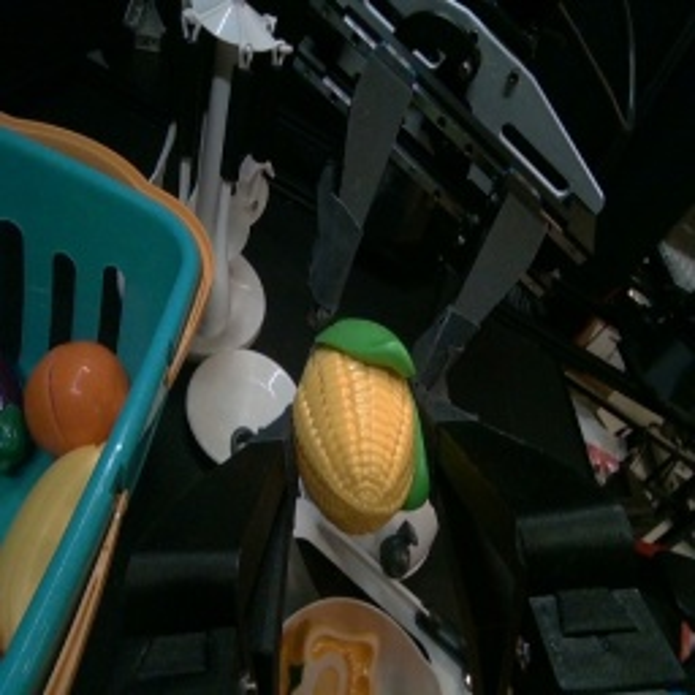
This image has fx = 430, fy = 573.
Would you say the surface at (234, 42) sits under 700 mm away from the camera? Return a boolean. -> True
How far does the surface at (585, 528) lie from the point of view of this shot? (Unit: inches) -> About 2.9 in.
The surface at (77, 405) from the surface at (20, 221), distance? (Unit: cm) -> 9.5 cm or so.
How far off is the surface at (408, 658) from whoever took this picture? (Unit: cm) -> 24.9 cm, roughly.
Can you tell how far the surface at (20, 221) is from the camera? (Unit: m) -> I'd estimate 0.261 m.
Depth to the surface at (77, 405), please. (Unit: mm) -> Looks like 253 mm.
